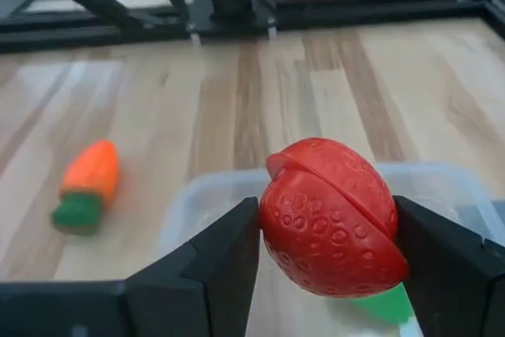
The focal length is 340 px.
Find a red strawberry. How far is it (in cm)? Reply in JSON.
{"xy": [331, 217], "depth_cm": 8.5}
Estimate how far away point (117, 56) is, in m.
0.459
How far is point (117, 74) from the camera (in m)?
0.429
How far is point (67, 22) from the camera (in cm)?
49.1
